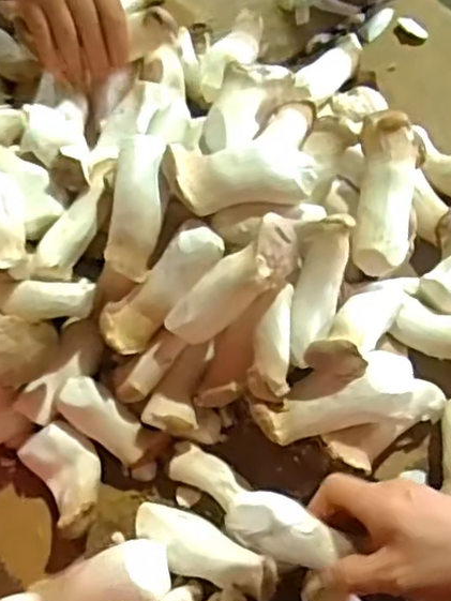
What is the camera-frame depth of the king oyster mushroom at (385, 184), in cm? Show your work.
Edge pixels: (393, 110), (379, 278)
True size across the view ≈ 11.9 cm
Size in the image = √((393 - 379)² + (278 - 110)²) = 169 px
Focal length ≈ 700 px
Depth = focal length × true size / size in the image = 700 × 11.9 / 169 = 49.3 cm
